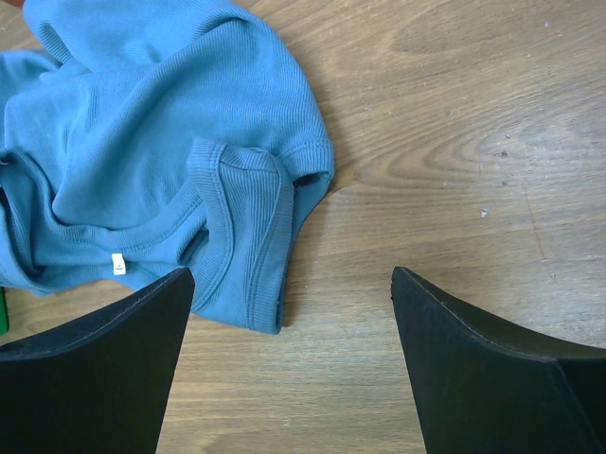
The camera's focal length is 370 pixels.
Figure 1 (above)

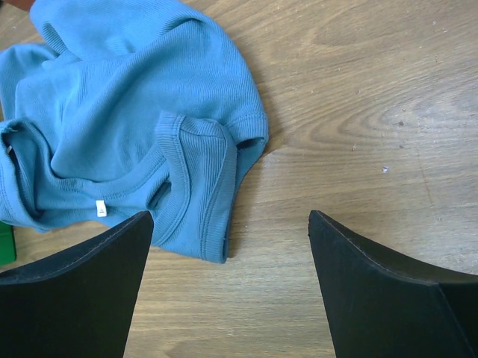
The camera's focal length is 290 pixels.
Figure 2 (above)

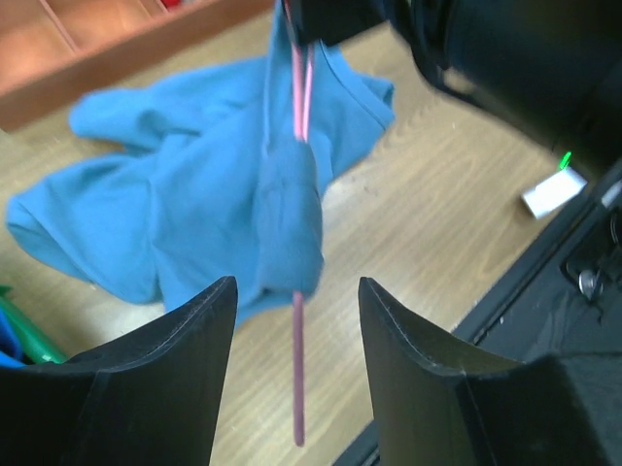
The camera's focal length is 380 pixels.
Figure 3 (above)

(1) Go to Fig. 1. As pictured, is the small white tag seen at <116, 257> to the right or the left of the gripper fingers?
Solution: left
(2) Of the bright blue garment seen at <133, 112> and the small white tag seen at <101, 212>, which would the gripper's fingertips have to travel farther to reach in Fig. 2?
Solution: small white tag
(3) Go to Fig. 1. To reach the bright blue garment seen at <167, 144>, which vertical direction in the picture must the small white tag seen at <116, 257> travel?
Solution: up
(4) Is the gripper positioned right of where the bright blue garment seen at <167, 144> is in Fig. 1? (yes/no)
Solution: Yes.
